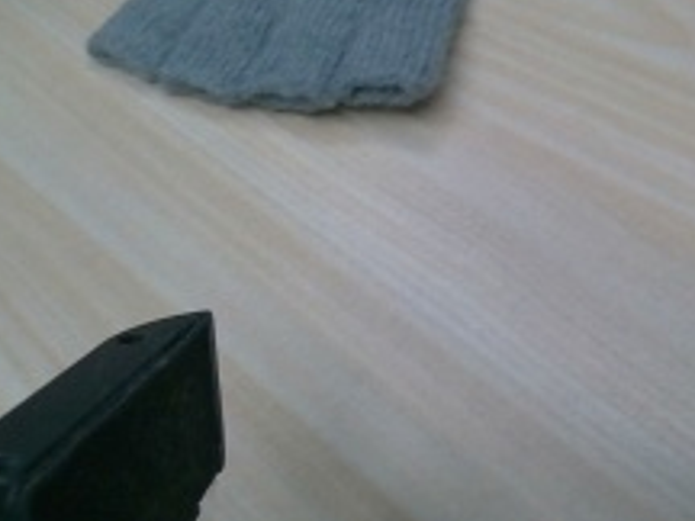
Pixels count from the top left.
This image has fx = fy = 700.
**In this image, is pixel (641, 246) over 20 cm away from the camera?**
No

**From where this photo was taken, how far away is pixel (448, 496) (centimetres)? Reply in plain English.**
It's 12.1 cm away.

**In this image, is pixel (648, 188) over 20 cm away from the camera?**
No

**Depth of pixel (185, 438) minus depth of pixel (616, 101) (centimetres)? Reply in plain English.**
My estimate is -7.4 cm.

